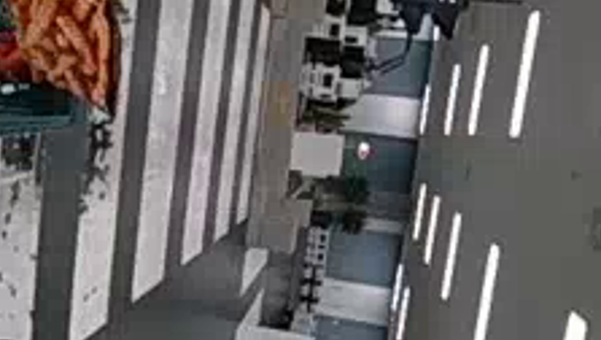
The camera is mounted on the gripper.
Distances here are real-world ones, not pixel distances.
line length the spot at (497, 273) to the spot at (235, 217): 9.0 ft
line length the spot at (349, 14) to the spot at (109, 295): 25.4 ft
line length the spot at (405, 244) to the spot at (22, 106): 47.5 ft
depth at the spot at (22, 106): 1.5 ft
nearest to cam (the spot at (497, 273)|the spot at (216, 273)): The spot at (216, 273)
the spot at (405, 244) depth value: 47.8 ft
